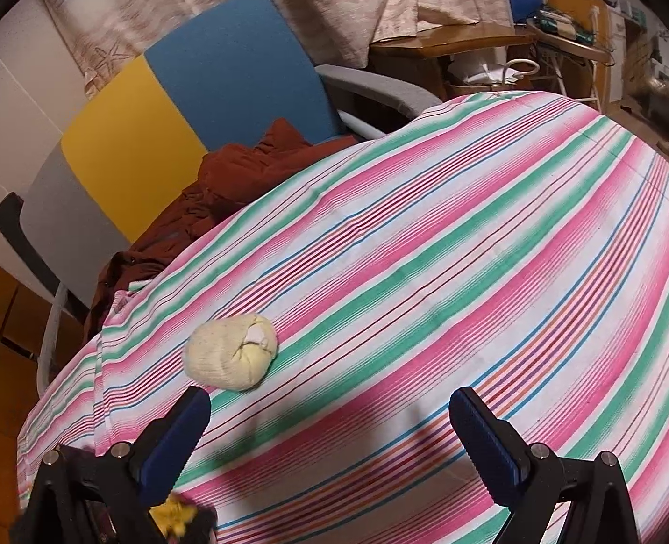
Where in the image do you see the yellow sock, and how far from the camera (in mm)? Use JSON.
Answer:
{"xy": [176, 518], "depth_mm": 127}

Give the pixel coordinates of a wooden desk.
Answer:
(461,37)

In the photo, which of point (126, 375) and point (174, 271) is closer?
point (126, 375)

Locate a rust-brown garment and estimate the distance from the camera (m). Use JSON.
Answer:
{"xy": [218, 187], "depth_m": 0.351}

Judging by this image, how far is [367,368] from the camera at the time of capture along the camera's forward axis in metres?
0.186

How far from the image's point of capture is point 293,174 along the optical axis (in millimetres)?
336

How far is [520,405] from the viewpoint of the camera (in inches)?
5.27

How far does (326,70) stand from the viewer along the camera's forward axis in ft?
2.209

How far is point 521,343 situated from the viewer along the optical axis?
15.6 cm

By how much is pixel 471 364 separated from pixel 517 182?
18.4 centimetres

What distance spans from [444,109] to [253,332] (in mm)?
357

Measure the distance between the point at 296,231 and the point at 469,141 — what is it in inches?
8.68

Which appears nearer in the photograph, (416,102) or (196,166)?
(416,102)

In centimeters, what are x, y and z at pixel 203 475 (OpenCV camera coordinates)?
(-10.7, 16.1, 17.1)

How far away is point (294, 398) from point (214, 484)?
10.1 centimetres

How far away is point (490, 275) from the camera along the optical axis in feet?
0.626

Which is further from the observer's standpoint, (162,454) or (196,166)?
(196,166)

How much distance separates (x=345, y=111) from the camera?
83.7 centimetres

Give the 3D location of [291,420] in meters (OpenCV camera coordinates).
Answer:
(-0.030, 0.103, 0.180)

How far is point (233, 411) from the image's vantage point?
19.8 centimetres
